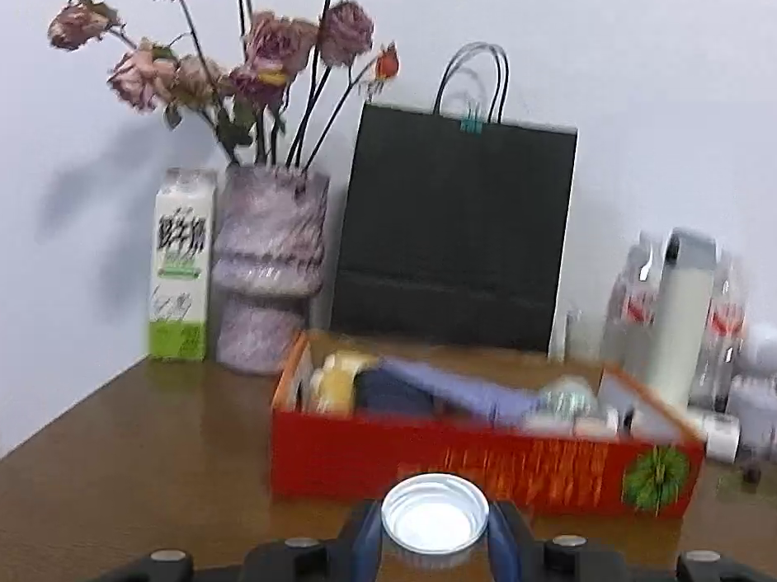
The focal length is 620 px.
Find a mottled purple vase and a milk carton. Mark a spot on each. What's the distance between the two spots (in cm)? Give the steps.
Mottled purple vase: at (270, 212), depth ≈ 65.1 cm
Milk carton: at (184, 204), depth ≈ 66.6 cm
Gap in the image plane ≈ 11.6 cm
Depth gap = 66.6 - 65.1 = 1.5 cm
Total distance = √(gap in the image plane² + depth gap²) = √(11.6² + 1.5²) = 11.7 cm
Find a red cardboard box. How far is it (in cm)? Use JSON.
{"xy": [353, 457], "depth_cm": 41.3}
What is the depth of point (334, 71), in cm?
72.2
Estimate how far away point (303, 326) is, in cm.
72.6
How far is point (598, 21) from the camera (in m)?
0.721
